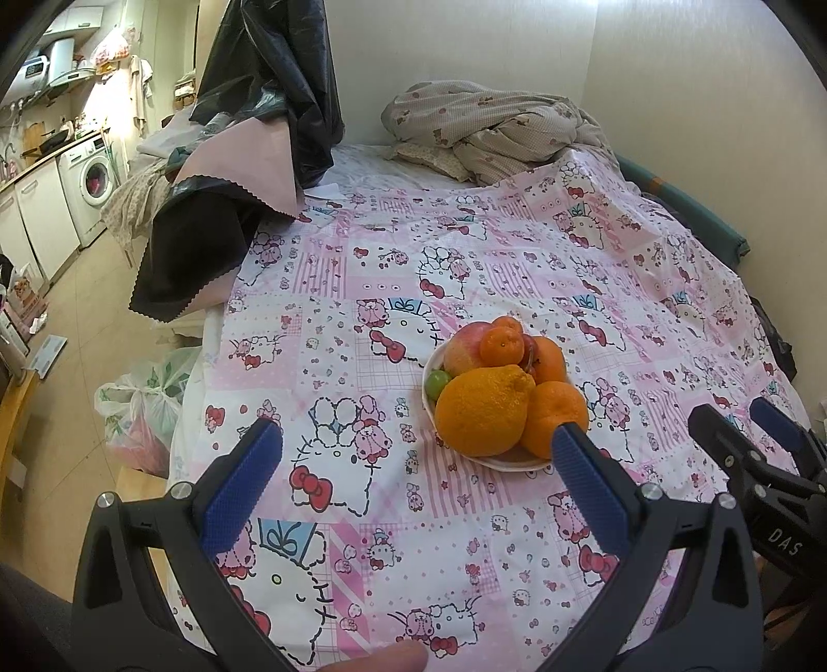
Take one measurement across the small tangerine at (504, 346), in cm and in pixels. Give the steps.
Real size ≈ 4.7 cm
Edges: (478, 346), (524, 346)
Size in the image = 524 − 478 = 46 px
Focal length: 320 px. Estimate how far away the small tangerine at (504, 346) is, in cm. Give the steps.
Distance = focal length × real size ÷ size in the image = 320 × 4.7 ÷ 46 = 32.7 cm
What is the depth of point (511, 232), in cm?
68.1
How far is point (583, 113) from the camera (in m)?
0.870
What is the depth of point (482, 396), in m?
0.265
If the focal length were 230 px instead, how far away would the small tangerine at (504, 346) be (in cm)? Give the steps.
Distance = focal length × real size ÷ size in the image = 230 × 4.7 ÷ 46 = 23.5 cm
